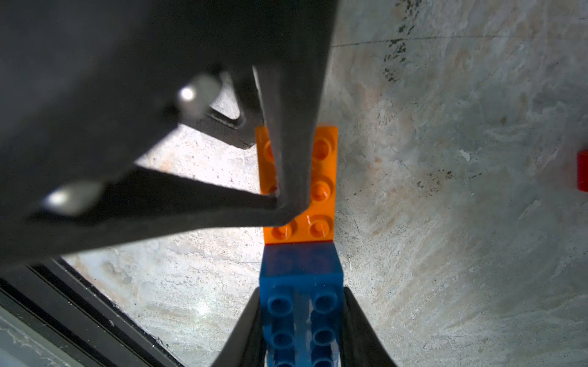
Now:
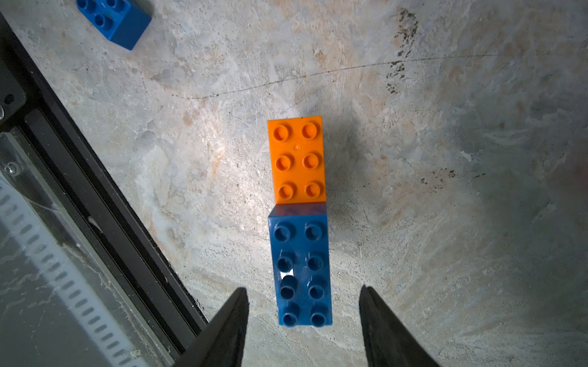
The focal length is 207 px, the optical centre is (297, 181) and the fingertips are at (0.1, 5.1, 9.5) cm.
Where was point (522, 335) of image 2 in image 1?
[497, 319]
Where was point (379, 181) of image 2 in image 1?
[372, 187]
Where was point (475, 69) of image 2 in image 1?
[484, 53]
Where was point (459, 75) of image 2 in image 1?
[466, 60]
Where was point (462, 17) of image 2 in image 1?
out of view
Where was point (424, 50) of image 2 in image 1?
[429, 26]
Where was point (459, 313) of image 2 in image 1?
[445, 309]
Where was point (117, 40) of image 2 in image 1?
out of view
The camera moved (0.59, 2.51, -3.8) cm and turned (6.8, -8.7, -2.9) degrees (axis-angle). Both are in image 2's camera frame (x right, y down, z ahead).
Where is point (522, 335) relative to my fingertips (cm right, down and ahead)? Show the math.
Match in image 1: (497, 319)
Lens distortion: small
Corrected for the turn = (497, 319) rotated by (-6.8, 8.7, 2.9) degrees = (588, 406)
Shift in y = 406 - 335 = 71 px
Pixels from centre = 406 - 181 = 225 px
Depth = (focal length * move down - pixels from centre * move ahead) / shift = (207 * 2.51 - 225 * (-3.8)) / 71 = (519.57 - (-855)) / 71 = 1374.57 / 71 = 19.4 cm
Right of the camera ~ 21.2 cm
Down from the camera ~ 13.5 cm
Offset = (right, down, depth) - fingertips = (21.2, 13.5, 19.4) - (0.1, 5.1, 9.5) = (21.1, 8.4, 9.9) cm
Between the fingers? no
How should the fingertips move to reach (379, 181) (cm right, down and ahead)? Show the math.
Match in image 1: (372, 187)
Lens distortion: small
Corrected for the turn = (372, 187) rotated by (-6.8, 8.7, 2.9) degrees = (410, 218)
Shift in y = 218 - 181 = 37 px
Pixels from centre = 218 - 181 = 37 px
Depth = (focal length * move down - pixels from centre * move ahead) / shift = (207 * 2.51 - 37 * (-3.8)) / 37 = (519.57 - (-140.6)) / 37 = 660.17 / 37 = 17.8 cm
Right of the camera = (x - centre x) * depth / focal length = (379 - 297) * 17.8 / 207 = 7.1 cm
Down from the camera = (y - centre y) * depth / focal length = (181 - 181) * 17.8 / 207 = 0.0 cm
Offset = (right, down, depth) - fingertips = (7.1, 0.0, 17.8) - (0.1, 5.1, 9.5) = (7.0, -5.1, 8.3) cm
Between the fingers? no
